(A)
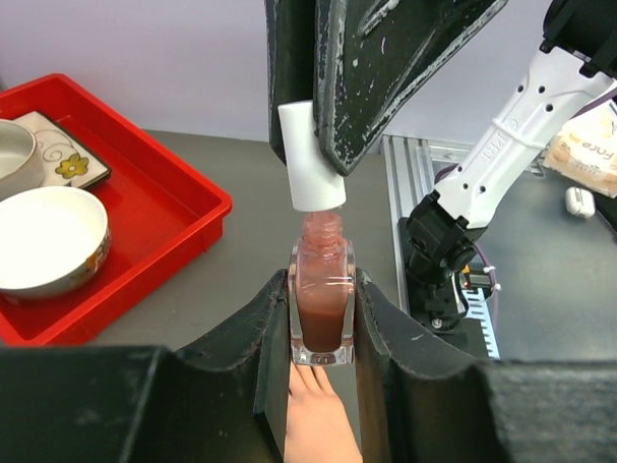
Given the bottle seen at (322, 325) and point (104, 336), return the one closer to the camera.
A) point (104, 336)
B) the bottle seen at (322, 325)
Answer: B
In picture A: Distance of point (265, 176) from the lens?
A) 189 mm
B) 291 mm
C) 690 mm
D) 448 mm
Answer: C
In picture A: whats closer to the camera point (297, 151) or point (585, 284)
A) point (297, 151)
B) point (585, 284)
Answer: A
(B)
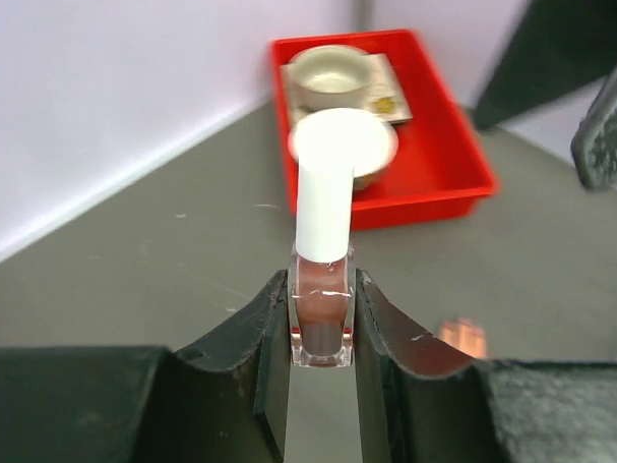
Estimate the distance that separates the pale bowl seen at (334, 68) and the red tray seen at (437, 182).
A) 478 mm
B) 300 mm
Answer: B
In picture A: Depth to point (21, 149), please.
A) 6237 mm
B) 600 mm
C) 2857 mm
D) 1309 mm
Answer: B
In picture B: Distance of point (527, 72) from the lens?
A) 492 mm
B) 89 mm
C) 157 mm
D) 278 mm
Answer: C
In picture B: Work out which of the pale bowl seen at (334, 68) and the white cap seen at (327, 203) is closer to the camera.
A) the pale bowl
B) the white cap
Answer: B
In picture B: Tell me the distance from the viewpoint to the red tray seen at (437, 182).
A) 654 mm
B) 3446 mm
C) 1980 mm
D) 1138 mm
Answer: A
